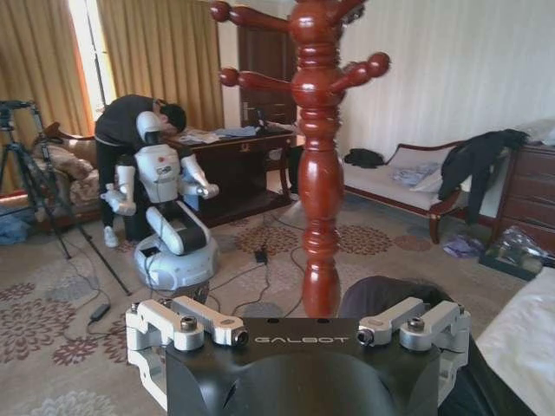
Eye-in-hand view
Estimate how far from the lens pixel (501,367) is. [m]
0.896 meters.
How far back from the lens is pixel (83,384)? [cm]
About 155.0 centimeters from the camera.
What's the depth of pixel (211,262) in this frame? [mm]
I'd say 2301 millimeters.
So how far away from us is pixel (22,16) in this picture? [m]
I'd say 3.391 meters.
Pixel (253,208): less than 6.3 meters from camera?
Yes
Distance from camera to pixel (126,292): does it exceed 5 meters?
No
